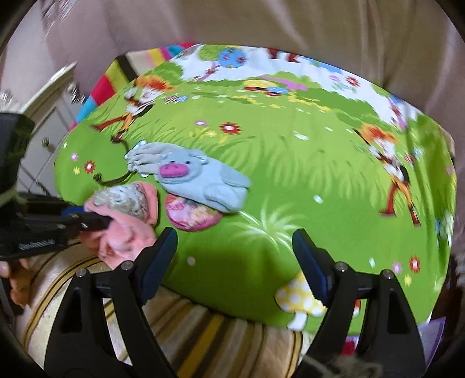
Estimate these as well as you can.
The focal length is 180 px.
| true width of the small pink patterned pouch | 35 millimetres |
